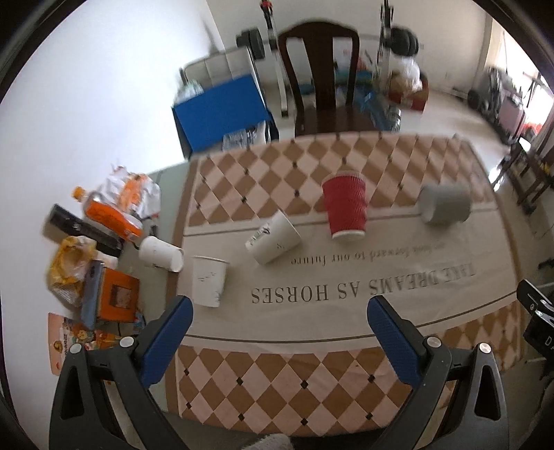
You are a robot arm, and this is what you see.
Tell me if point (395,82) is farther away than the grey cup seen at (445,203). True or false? true
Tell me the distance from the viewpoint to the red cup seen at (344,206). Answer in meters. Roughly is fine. I'd estimate 0.37 m.
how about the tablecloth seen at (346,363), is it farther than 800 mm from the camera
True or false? false
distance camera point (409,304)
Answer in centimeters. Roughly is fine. 34 cm, roughly.
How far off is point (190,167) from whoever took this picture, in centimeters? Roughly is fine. Estimated at 58 cm.
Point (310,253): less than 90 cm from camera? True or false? true
